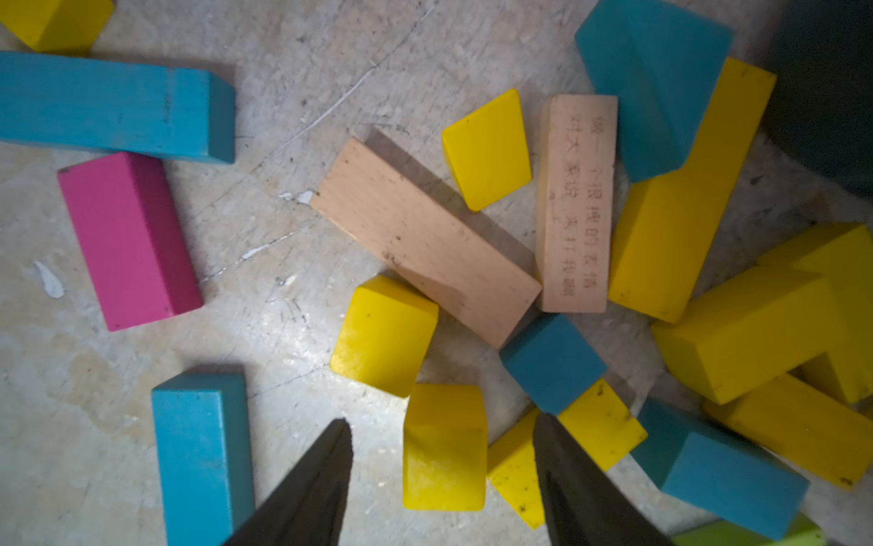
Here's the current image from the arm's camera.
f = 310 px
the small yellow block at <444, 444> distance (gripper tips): 1.5cm
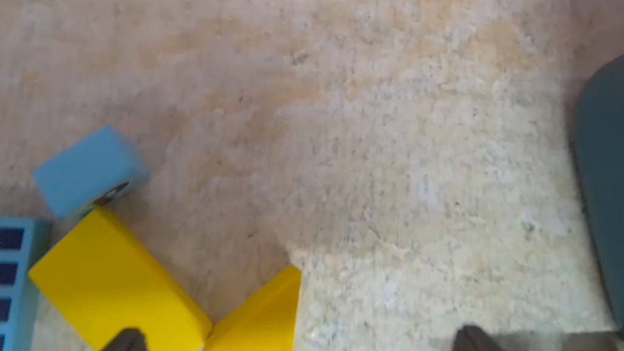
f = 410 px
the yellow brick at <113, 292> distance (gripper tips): 8.2cm
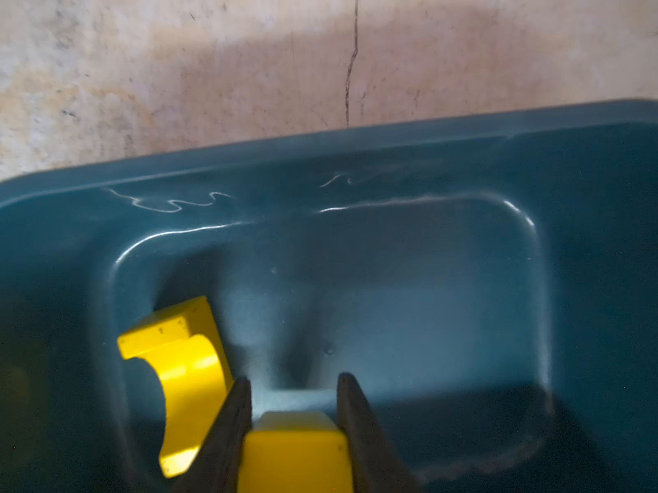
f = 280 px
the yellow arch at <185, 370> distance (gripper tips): 4.8cm
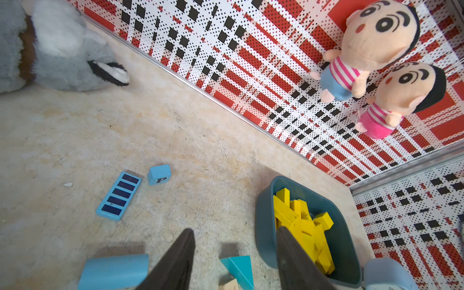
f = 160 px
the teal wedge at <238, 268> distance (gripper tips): 19.3cm
